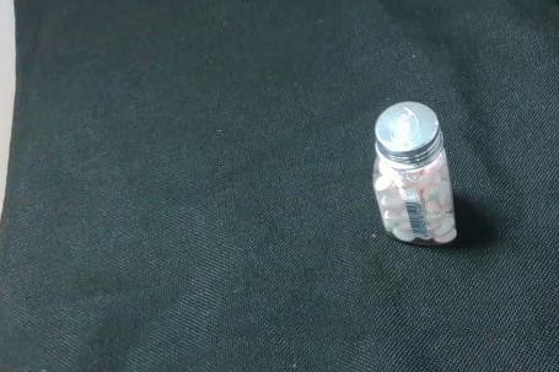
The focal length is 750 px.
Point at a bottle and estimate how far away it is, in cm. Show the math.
Position in the image: (413, 181)
Edge pixels: (373, 181), (448, 169)
Size in the image = sqrt((448 - 373)^2 + (181 - 169)^2) = 76 px
Actual size: about 4.0 cm
Depth = focal length * actual size / size in the image = 750 * 4.0 / 76 = 39.5 cm
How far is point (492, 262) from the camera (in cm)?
40.3
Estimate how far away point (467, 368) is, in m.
0.375
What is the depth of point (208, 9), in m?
0.546
